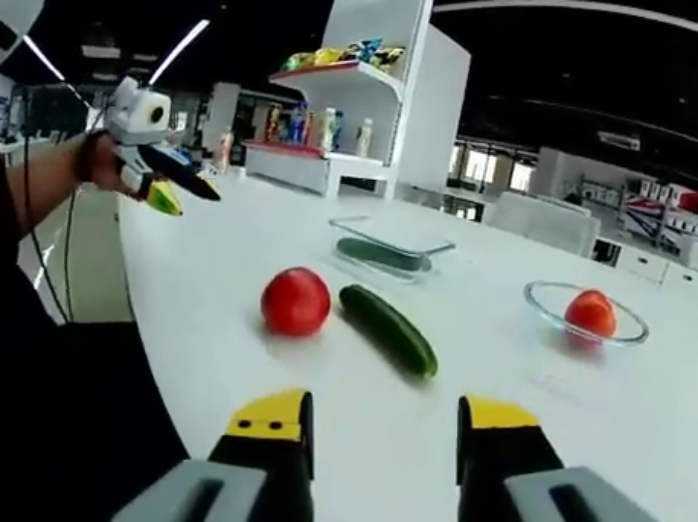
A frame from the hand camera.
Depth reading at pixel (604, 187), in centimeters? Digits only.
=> 442
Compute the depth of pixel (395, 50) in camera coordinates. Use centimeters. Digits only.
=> 122
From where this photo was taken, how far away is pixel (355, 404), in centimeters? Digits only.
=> 24
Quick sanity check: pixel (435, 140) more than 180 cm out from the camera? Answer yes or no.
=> Yes.
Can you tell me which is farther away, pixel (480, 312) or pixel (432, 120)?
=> pixel (432, 120)
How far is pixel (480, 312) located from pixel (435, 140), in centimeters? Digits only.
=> 342
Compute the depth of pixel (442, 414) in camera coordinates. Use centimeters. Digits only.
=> 23
